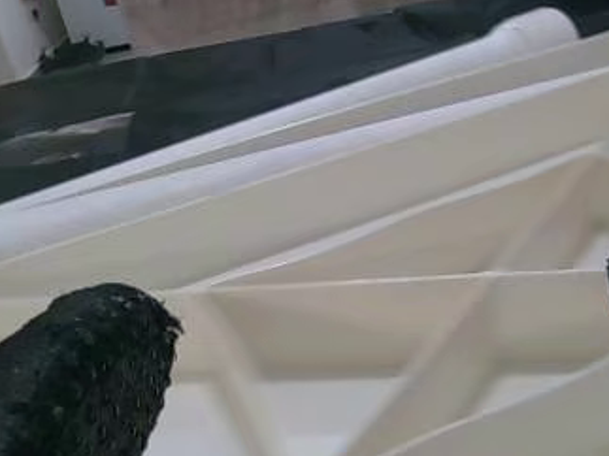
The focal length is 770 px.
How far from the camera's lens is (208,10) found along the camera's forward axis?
1.06 metres

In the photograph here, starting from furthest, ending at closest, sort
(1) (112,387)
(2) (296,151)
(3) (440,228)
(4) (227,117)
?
(4) (227,117) > (2) (296,151) > (3) (440,228) > (1) (112,387)

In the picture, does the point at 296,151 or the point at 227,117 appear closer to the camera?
the point at 296,151

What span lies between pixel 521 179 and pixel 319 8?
84.0cm

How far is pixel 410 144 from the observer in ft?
0.98

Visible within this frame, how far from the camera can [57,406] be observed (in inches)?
2.81

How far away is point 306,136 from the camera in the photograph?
1.071ft

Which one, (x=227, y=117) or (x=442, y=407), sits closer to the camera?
(x=442, y=407)

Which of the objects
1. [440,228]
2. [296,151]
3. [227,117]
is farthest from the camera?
[227,117]

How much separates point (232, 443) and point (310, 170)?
117 millimetres

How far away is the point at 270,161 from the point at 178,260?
0.06m

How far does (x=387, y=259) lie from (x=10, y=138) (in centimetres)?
38.3

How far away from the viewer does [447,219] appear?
264 millimetres

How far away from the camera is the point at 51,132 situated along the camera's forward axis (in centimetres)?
54.1

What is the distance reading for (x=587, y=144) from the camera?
1.053 ft

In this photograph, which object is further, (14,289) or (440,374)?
(14,289)

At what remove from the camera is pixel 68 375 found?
0.247 ft

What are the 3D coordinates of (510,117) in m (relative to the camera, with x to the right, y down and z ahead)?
(0.085, -0.046, 0.311)

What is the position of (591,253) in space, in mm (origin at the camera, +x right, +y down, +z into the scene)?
(101, 9, 263)

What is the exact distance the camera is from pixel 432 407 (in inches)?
7.75

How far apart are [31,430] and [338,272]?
0.20 m

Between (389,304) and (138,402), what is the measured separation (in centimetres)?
13.2

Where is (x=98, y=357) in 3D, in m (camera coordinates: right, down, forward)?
(-0.022, 0.014, 0.082)
